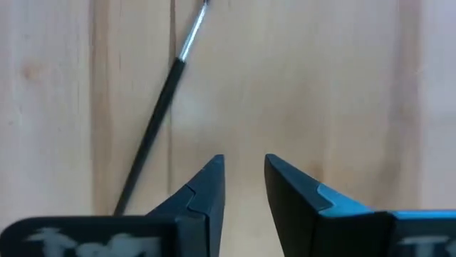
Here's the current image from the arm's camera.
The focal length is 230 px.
gripper line to the thin brush at (165, 98), vertical (wrist cam) ... up by 1.0 in
the thin brush at (165, 98) distance along gripper axis ... 1.2 in
the thin brush at (165, 98) lateral position vs fingertips ... left by 1.7 in
